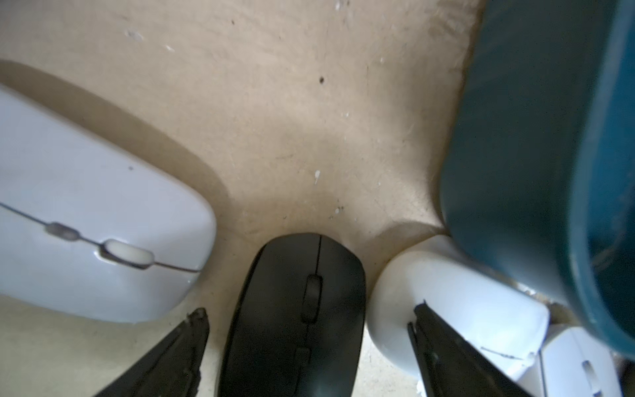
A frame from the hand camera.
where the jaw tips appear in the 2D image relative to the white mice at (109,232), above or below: below
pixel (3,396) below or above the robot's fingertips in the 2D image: below
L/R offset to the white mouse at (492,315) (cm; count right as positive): 8.1
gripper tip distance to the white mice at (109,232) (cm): 8.3
